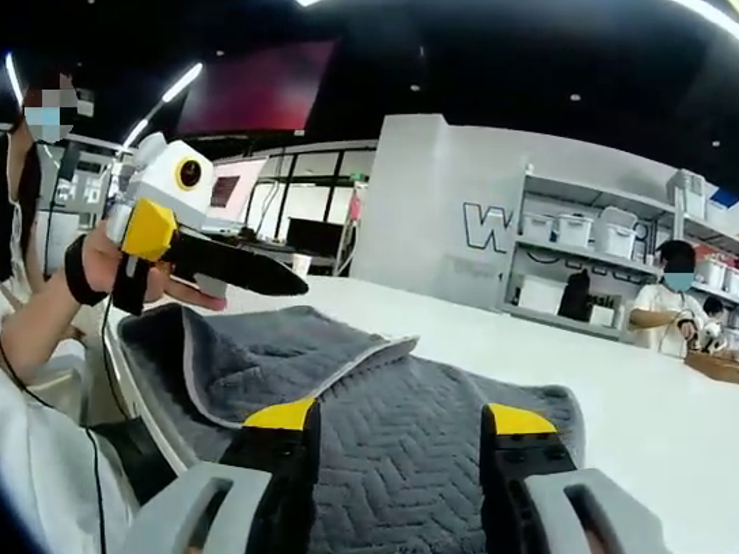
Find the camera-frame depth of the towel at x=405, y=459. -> ~0.17 m
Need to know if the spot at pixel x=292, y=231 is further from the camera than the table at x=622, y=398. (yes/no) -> Yes
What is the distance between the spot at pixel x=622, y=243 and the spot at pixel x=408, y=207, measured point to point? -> ~2.09 m
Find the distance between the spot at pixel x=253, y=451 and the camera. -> ~0.07 m
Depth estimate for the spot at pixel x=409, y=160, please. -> ~2.90 m
